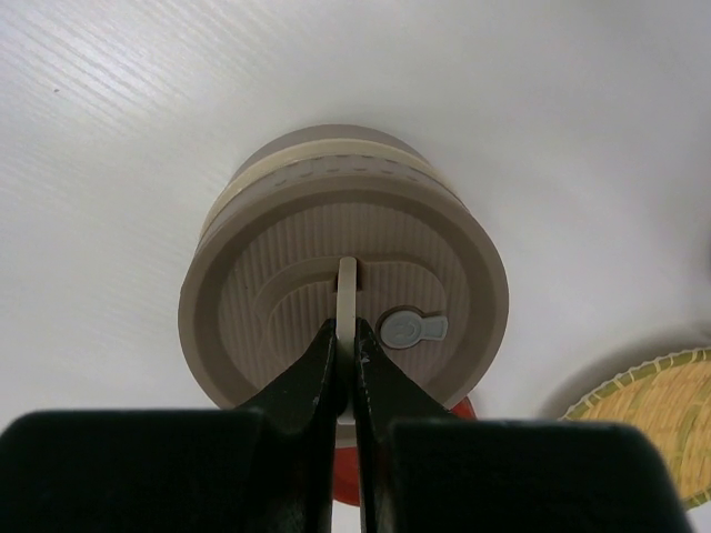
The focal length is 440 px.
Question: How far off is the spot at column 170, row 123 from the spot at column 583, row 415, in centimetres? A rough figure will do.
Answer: Around 29 centimetres.

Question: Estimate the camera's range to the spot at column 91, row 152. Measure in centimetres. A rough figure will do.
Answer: 19 centimetres from the camera.

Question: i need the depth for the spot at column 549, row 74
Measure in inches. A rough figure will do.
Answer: It's about 7 inches away.

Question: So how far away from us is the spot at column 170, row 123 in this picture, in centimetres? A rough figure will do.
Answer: The camera is 18 centimetres from the spot at column 170, row 123.

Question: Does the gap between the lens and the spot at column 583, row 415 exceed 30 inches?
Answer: no

